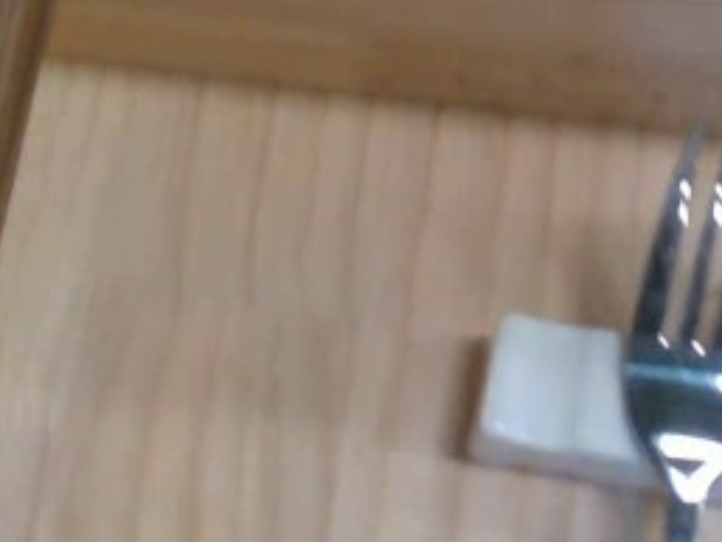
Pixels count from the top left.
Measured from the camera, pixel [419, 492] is 376 millimeters away.
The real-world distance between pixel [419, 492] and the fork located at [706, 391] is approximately 67 millimeters.
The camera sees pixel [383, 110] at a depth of 413 millimeters.
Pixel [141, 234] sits 402 millimeters from the camera.
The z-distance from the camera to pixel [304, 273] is 397 millimeters.
